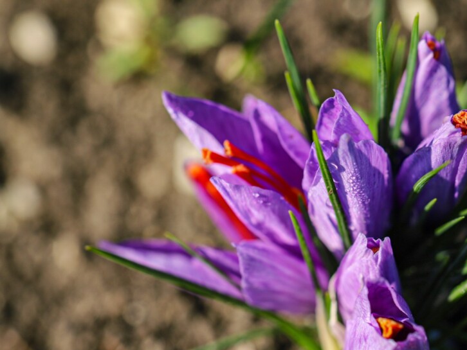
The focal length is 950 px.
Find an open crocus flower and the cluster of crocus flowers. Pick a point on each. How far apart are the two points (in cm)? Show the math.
Open crocus flower: at (241, 205), depth ≈ 23.6 cm
Cluster of crocus flowers: at (296, 185), depth ≈ 25.1 cm
Difference across the image ≈ 1.4 cm
Depth difference = 25.1 - 23.6 = 1.5 cm
Straight-line distance = √(difference across the image² + depth difference²) = √(1.4² + 1.5²) = 2.1 cm
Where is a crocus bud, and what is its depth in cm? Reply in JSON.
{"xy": [428, 92], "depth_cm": 24.2}
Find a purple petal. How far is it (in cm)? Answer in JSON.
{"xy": [183, 263], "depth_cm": 26.0}
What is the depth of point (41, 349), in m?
0.35
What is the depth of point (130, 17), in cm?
39.2
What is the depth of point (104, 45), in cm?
40.0
